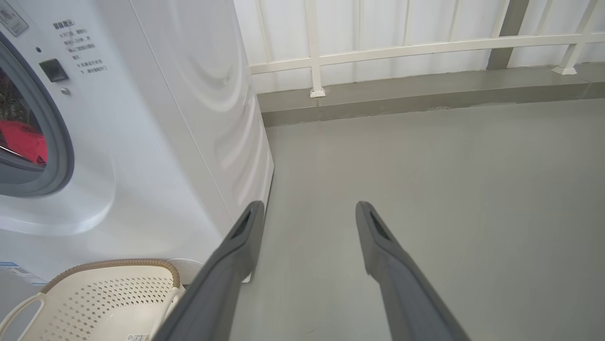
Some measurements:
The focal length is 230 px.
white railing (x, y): (379, 54)
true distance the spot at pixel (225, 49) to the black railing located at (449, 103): No black railing in view.
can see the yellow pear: No.
